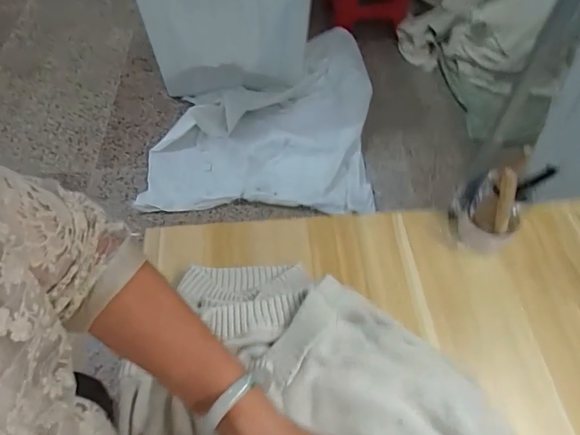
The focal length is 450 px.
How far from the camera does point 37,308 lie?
0.296 metres

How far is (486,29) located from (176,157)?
1.584 m

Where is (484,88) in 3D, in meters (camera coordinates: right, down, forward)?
(0.919, -0.609, 2.132)

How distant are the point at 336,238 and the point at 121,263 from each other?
412mm

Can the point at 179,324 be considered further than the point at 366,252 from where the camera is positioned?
No

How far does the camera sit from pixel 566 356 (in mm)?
599

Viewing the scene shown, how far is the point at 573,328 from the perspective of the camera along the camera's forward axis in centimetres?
60.7

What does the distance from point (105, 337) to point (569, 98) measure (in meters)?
1.466

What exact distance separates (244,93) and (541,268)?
1.549m

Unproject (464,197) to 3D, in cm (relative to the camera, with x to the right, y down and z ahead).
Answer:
(28.0, -3.2, 72.3)

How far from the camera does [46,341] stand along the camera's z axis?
31.7 centimetres

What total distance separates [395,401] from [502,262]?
1.088 ft

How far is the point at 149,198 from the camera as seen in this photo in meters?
1.690

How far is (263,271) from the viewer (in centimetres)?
65.8

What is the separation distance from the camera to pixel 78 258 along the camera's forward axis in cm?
35.2

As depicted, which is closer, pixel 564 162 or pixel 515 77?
pixel 564 162

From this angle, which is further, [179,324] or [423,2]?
[423,2]

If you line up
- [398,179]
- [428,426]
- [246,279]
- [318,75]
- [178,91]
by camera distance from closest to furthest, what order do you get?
[428,426], [246,279], [398,179], [178,91], [318,75]

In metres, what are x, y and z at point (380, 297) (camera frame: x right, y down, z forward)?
(0.139, 0.123, 0.697)

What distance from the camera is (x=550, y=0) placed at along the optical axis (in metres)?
2.051

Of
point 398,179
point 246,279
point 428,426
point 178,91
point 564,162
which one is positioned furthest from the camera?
point 178,91

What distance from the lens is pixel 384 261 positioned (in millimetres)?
694

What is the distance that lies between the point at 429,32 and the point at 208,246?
194.4 centimetres
